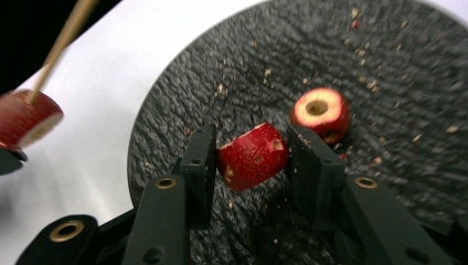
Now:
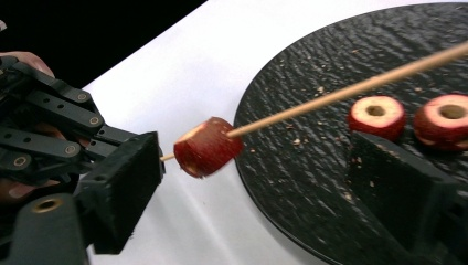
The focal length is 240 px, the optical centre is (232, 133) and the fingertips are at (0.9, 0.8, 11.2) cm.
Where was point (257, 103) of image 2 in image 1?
[157, 109]
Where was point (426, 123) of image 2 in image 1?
[296, 121]
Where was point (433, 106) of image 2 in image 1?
[303, 103]
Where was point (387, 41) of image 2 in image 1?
[283, 30]
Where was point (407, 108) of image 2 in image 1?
[288, 107]
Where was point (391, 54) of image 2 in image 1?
[285, 44]
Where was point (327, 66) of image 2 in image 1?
[228, 62]
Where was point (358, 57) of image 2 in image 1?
[256, 50]
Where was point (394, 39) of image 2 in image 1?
[289, 28]
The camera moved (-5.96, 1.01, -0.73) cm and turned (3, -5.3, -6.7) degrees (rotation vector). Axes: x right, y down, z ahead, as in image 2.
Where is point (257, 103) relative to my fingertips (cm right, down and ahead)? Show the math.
Match in image 1: (157, 109)
Lens distortion: small
Without the rotation = (157, 109) rotated by (-3, 5.3, 6.7) degrees = (183, 115)
Disparity in x = 183 − 257 = -74 px
Pixels from centre = 183 − 232 = -49 px
Depth = (focal length × move right − pixels from centre × move ahead) / disparity = (240 × (-5.96) − (-49) × (-0.73)) / (-74) = (-1430.4 − 35.77) / (-74) = -1466.17 / (-74) = 19.8 cm
Right of the camera = (x − centre x) × depth / focal length = (257 − 232) × 19.8 / 240 = 2.1 cm
Down from the camera = (y − centre y) × depth / focal length = (103 − 133) × 19.8 / 240 = -2.5 cm
From the fingertips = (right, down, depth) − fingertips = (2.1, -2.5, 19.8) − (0.9, 0.8, 11.2) = (1.2, -3.3, 8.6) cm
Is that point where the fingertips would close? no
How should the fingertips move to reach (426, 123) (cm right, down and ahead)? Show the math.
Match in image 1: (296, 121)
Lens distortion: small
Without the rotation = (296, 121) rotated by (-3, 5.3, 6.7) degrees = (321, 142)
Disparity in x = 321 − 426 = -105 px
Pixels from centre = 321 − 232 = 89 px
Depth = (focal length × move right − pixels from centre × move ahead) / disparity = (240 × (-5.96) − 89 × (-0.73)) / (-105) = (-1430.4 − (-64.97)) / (-105) = -1365.43 / (-105) = 13.0 cm
Right of the camera = (x − centre x) × depth / focal length = (426 − 232) × 13.0 / 240 = 10.5 cm
Down from the camera = (y − centre y) × depth / focal length = (123 − 133) × 13.0 / 240 = -0.5 cm
From the fingertips = (right, down, depth) − fingertips = (10.5, -0.5, 13.0) − (0.9, 0.8, 11.2) = (9.6, -1.3, 1.8) cm
Is that point where the fingertips would close? no
